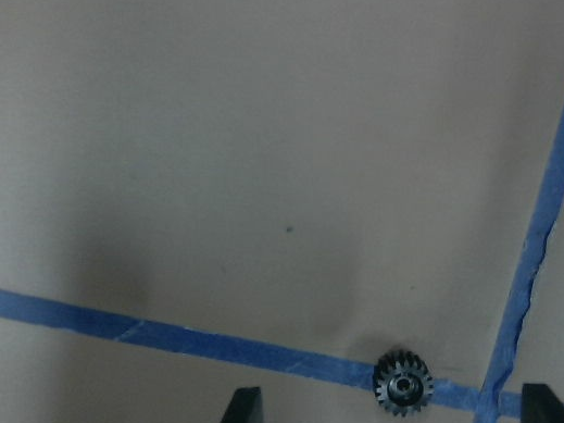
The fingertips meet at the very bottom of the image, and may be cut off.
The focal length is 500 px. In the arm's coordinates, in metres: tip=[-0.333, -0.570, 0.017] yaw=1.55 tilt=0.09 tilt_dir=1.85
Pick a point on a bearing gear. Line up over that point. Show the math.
Bearing gear: pixel (403, 383)
Where the gripper would land: (377, 368)
Error right in the picture ≈ 0.010 m
Error up in the picture ≈ -0.006 m
Picture right, in the arm's axes = (cos(yaw), sin(yaw)) = (cos(1.55), sin(1.55)) = (0.021, 1.000)
Picture up, in the arm's axes = (-sin(yaw), cos(yaw)) = (-1.000, 0.021)
Move = error right × picture right + error up × picture up = 0.010 × (0.021, 1.000) + (-0.006) × (-1.000, 0.021) = (0.006, 0.010) m
New position = tip + move = (-0.333, -0.570) + (0.006, 0.010) = (-0.327, -0.560) m
Distance to move = √(0.006² + 0.010²) = 0.012 m
Lined up before moving (within 0.02 m)? 0.012 < 0.02, so yes
